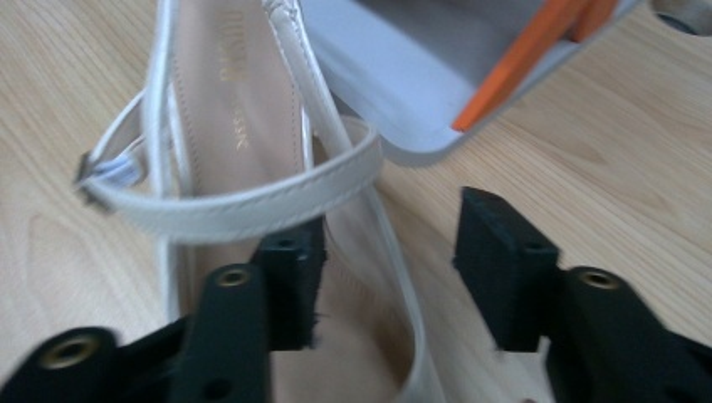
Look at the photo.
### From this vantage point, how far off is point (150,343) in mm? No need to be exact.
63

### What's the depth of the sandal at (234,205) in this frame in mm? No need to be exact.
81

### point (429,345) further from lens than point (432,220)
Reply YES or NO.
NO

### Point (492,230) — depth in mm? No need to be exact.
83

### How far does the sandal at (234,205) sit from point (343,380) in mm? No need to be exact.
87

